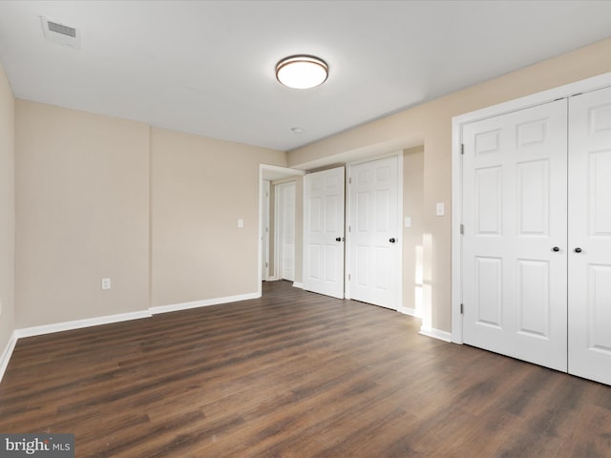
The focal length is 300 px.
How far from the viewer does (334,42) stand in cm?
210

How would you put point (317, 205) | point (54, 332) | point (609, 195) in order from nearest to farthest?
point (609, 195) → point (54, 332) → point (317, 205)

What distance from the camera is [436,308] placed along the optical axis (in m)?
3.04

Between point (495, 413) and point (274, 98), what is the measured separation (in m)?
3.08

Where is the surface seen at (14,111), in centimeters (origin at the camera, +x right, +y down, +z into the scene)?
(-292, -118, 300)

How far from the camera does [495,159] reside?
8.72ft

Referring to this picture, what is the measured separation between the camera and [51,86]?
275 centimetres

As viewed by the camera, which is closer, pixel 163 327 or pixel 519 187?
pixel 519 187

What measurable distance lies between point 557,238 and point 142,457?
3040 mm

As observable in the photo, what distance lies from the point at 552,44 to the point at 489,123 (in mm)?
680

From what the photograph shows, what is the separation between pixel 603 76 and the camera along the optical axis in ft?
6.85

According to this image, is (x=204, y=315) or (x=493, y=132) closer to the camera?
(x=493, y=132)

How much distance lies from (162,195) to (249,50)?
2.45 meters

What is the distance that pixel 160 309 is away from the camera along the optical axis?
390cm

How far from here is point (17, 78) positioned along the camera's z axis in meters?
2.61

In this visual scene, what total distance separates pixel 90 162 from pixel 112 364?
7.43 ft

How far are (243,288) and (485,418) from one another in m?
3.57

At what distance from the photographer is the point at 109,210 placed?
11.5 ft

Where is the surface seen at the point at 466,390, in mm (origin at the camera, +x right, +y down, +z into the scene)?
(1087, 1094, 2018)

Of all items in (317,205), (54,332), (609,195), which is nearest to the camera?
(609,195)

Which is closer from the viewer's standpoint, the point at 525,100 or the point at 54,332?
the point at 525,100

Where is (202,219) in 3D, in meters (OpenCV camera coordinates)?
(-1.47, -0.13, 4.29)

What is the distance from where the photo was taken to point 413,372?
2275mm
